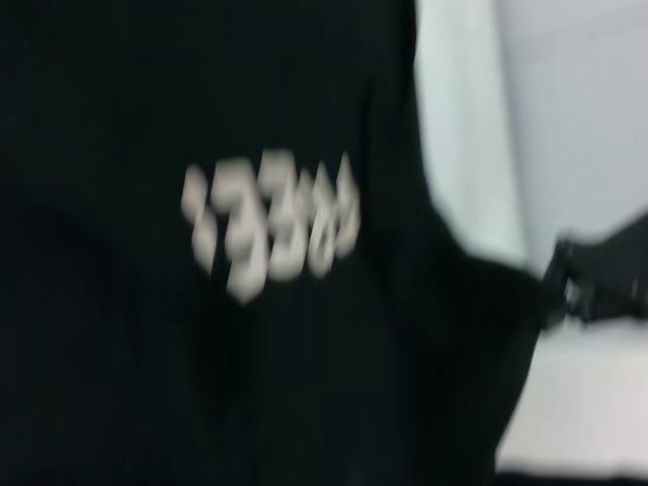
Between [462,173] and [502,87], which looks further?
[502,87]

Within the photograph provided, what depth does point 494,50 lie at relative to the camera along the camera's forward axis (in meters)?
0.821

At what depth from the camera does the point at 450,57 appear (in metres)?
0.687

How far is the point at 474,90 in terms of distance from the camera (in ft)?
2.473

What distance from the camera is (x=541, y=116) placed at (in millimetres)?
820

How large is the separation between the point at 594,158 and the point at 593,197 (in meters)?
0.050

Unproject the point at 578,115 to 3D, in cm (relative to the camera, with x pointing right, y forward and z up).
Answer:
(33.7, 80.1, 16.9)

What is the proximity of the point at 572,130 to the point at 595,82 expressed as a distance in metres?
0.063

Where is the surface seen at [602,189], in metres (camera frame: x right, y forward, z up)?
(0.364, 0.793, 0.073)

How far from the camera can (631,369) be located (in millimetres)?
707

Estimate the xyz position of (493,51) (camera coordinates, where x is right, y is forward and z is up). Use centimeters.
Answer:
(23.3, 82.1, 25.9)

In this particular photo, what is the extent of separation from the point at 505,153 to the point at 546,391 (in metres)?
0.311

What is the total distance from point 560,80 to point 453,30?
192 millimetres

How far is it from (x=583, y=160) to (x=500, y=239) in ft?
0.517

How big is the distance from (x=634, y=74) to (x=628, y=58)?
0.84 inches

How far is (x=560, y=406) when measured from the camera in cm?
75.2

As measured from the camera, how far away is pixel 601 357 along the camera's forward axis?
2.369 feet

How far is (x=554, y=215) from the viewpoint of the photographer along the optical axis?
82.4cm

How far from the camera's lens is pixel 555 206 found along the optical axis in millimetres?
822

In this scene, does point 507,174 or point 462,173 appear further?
point 507,174
